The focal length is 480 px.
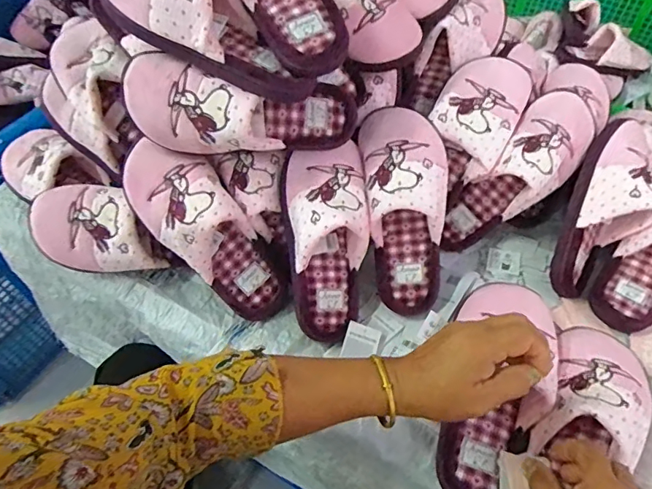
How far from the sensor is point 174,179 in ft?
1.68

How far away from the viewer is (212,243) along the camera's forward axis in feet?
1.74

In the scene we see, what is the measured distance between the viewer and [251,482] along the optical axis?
92.6 cm

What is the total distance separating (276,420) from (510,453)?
23.9 centimetres

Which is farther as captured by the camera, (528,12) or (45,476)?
(528,12)

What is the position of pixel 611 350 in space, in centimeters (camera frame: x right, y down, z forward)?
(30.1, 11.2, 51.2)

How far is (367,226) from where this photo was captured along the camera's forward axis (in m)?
0.54

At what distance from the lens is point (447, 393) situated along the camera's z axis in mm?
388

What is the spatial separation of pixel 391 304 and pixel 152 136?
32.4cm

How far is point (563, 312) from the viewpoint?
58.7cm

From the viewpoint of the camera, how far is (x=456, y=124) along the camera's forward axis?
0.59 metres

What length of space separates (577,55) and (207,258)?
0.95m

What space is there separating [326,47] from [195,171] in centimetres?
18.7

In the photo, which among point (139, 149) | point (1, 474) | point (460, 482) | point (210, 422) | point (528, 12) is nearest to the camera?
point (1, 474)

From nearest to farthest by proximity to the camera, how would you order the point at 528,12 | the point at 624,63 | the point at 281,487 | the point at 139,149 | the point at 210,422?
the point at 210,422 → the point at 139,149 → the point at 281,487 → the point at 624,63 → the point at 528,12

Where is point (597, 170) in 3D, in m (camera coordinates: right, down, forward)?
(0.324, -0.088, 0.580)

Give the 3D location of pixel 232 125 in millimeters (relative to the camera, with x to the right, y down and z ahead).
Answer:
(-91, -115, 465)

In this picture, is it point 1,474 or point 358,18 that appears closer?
point 1,474

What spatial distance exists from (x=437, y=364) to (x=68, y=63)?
546 millimetres

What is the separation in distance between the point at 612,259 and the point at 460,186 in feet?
0.68

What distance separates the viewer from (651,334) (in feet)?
1.87

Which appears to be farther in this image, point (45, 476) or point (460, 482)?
point (460, 482)

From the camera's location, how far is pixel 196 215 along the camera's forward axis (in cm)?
50.1
